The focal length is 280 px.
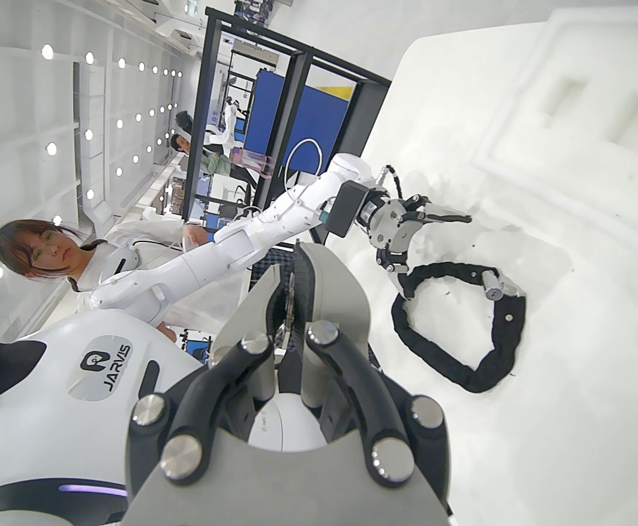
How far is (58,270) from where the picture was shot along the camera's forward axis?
703 mm

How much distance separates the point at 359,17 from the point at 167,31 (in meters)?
4.972

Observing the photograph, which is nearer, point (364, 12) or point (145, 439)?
point (145, 439)

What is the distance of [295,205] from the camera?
51.3cm

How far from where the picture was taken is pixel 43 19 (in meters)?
2.755

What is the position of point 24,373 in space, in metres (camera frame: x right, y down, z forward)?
(-0.346, 0.131, 0.283)

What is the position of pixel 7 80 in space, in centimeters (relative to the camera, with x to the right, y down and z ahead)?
(-343.3, -203.1, 253.3)

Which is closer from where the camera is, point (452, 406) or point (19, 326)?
point (452, 406)

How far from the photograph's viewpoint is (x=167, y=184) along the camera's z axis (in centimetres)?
521.0

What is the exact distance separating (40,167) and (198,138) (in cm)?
425.5

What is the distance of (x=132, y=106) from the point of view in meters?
4.988

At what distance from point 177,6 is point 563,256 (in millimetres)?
7500

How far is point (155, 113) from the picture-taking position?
5.357 m

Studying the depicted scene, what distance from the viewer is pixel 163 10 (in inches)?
195.44

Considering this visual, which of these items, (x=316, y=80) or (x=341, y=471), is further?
(x=316, y=80)

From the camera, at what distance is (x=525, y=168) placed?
1.108 ft

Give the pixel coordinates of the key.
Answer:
[288, 305]
